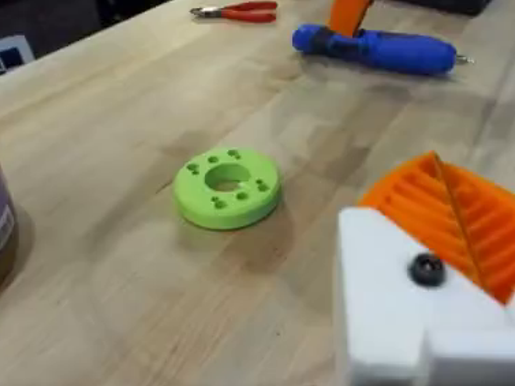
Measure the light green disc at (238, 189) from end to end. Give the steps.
True size ≈ 8.7 cm
Endpoints: (174, 189), (280, 189)
Apparent size = 280 - 174 = 106 px
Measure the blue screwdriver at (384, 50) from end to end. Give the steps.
True size ≈ 22.9 cm
Endpoints: (292, 42), (467, 59)
Apparent size = √((467 - 292)² + (59 - 42)²) = 176 px
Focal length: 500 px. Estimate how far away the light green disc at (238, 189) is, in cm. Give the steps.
Depth = focal length × true size / apparent size = 500 × 8.7 / 106 = 41.0 cm
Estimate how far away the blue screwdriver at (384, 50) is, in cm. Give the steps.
Depth = focal length × true size / apparent size = 500 × 22.9 / 176 = 65.1 cm
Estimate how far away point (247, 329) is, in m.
0.33
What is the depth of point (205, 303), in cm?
34.2
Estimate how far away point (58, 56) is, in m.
0.66
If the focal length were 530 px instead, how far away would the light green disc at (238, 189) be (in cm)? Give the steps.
Depth = focal length × true size / apparent size = 530 × 8.7 / 106 = 43.5 cm
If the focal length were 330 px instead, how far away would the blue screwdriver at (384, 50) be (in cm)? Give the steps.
Depth = focal length × true size / apparent size = 330 × 22.9 / 176 = 42.9 cm
